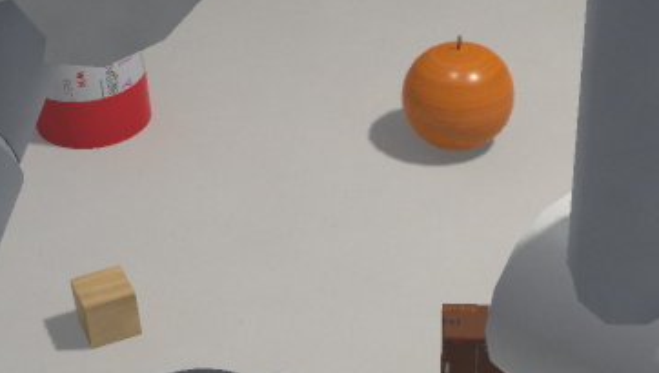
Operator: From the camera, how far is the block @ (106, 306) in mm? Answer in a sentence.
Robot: It's 766 mm away.
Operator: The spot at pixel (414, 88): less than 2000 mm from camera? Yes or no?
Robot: Yes
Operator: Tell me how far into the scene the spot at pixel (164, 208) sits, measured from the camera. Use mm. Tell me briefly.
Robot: Depth: 898 mm.
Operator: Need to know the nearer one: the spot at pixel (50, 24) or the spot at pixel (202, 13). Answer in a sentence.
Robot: The spot at pixel (50, 24) is closest.
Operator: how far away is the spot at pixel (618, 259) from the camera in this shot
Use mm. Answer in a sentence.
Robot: Its depth is about 442 mm.
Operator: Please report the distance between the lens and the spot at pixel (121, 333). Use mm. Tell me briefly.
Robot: About 781 mm.
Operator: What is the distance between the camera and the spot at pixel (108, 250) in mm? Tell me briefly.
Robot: Roughly 860 mm from the viewpoint.
